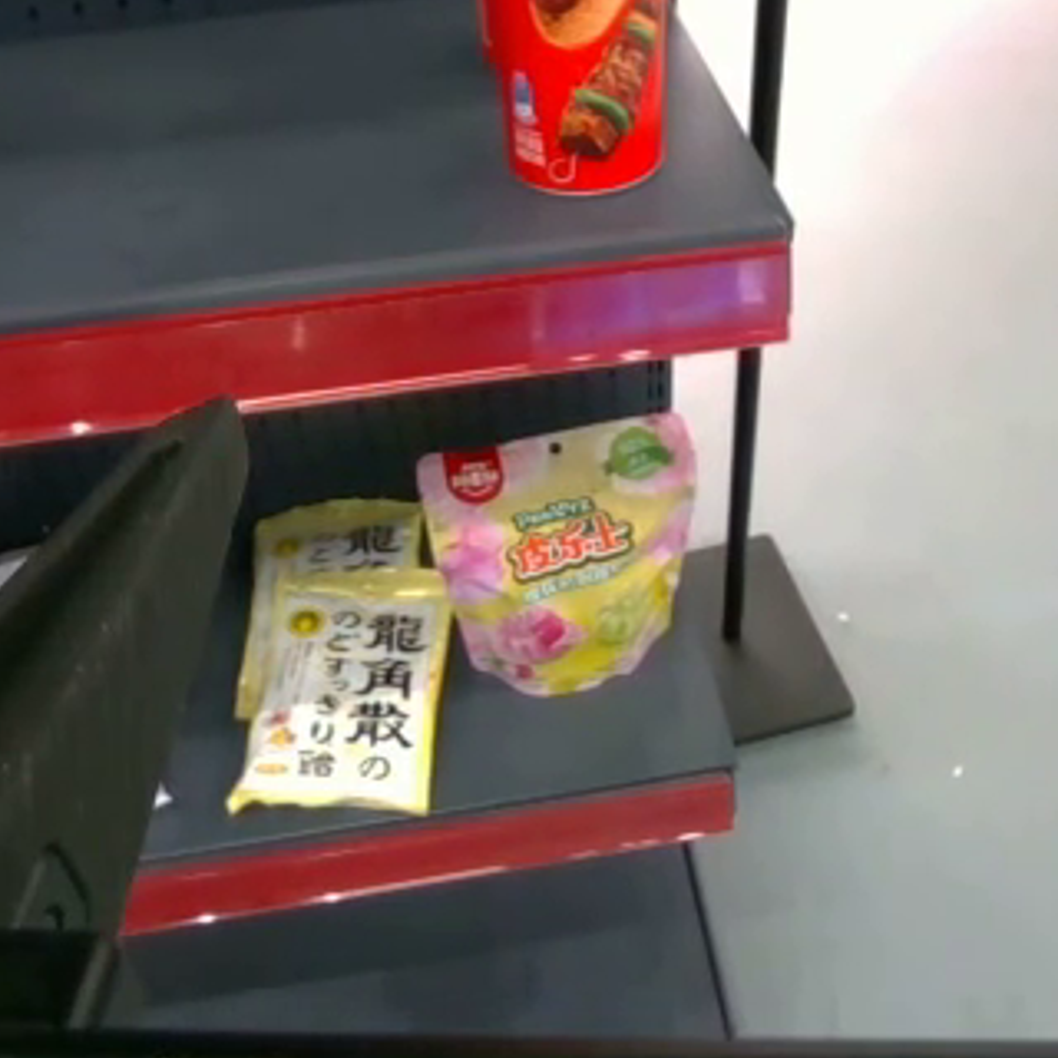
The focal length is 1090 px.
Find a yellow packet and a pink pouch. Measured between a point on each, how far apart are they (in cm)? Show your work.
Yellow packet: at (345, 656), depth ~ 80.2 cm
Pink pouch: at (560, 557), depth ~ 71.6 cm
Difference across the image ~ 17.8 cm
Depth difference = 80.2 - 71.6 = 8.6 cm
Distance = sqrt(difference across the image**2 + depth difference**2) = sqrt(17.8**2 + 8.6**2) = 19.8 cm
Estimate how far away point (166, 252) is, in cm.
43.6
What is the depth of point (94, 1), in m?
0.61
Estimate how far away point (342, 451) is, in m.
0.89
